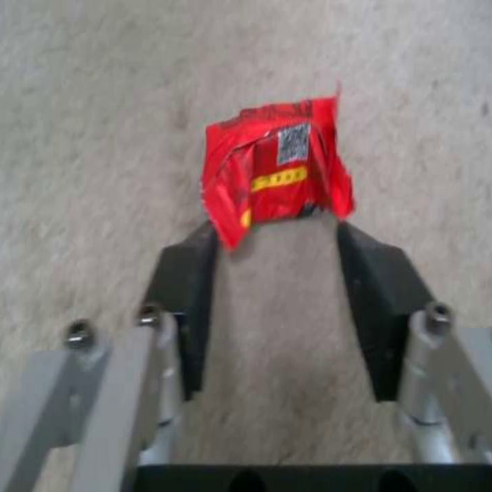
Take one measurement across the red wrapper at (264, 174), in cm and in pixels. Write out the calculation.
Real size: about 5.2 cm
Opposite edges: (201, 185), (340, 161)
Apparent size = sqrt((340 - 201)^2 + (185 - 161)^2) = 141 px
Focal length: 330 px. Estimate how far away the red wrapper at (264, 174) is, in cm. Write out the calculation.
Distance from the camera = focal length * real size / apparent size = 330 * 5.2 / 141 = 12.2 cm
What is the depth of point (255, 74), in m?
0.157
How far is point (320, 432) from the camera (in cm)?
12.4
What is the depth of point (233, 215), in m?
0.118
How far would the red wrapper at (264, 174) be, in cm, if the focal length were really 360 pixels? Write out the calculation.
Distance from the camera = focal length * real size / apparent size = 360 * 5.2 / 141 = 13.3 cm
